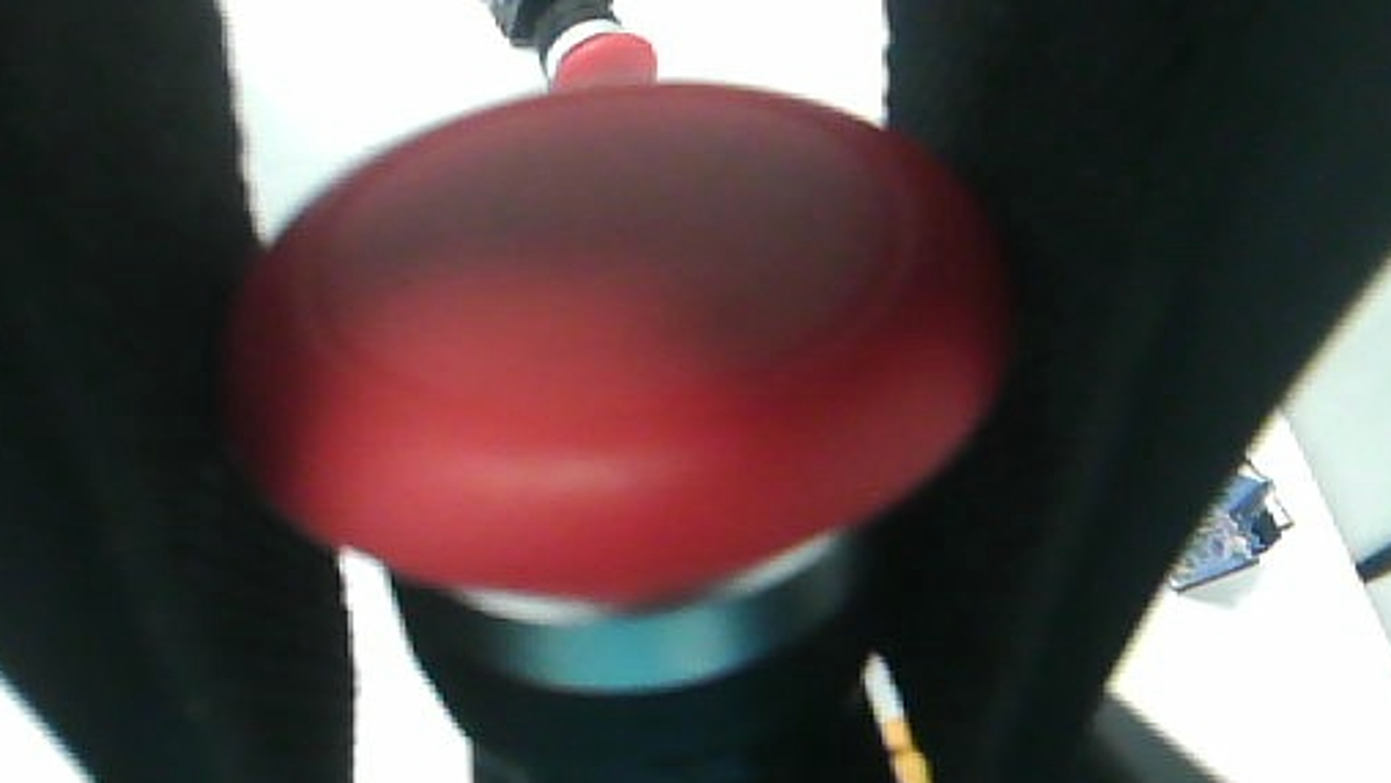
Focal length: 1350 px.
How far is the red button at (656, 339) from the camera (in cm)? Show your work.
Actual size ≈ 3.5 cm
Endpoints: (231, 410), (1001, 282)
Size in pixels = √((1001 - 231)² + (410 - 282)²) = 781 px
Depth = focal length × actual size / size in pixels = 1350 × 3.5 / 781 = 6.0 cm
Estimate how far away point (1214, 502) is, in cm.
6.0
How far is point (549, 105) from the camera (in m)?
0.070
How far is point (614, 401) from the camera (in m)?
0.054
